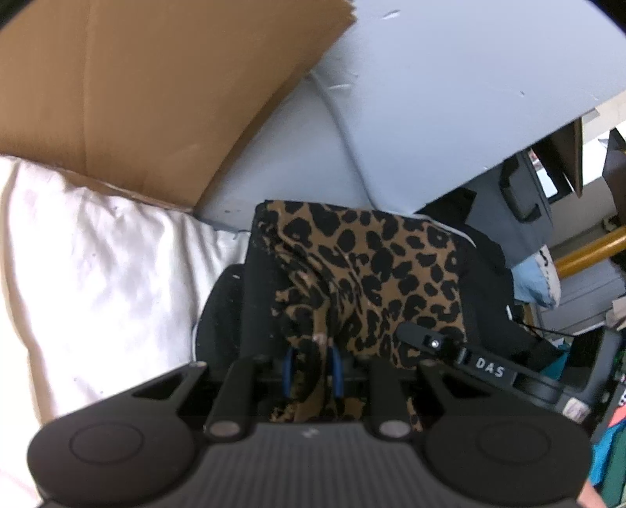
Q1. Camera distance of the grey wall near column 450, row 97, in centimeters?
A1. 13.3

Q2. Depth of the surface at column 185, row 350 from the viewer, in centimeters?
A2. 15.7

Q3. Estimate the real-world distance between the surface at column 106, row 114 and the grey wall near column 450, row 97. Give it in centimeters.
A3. 20.1

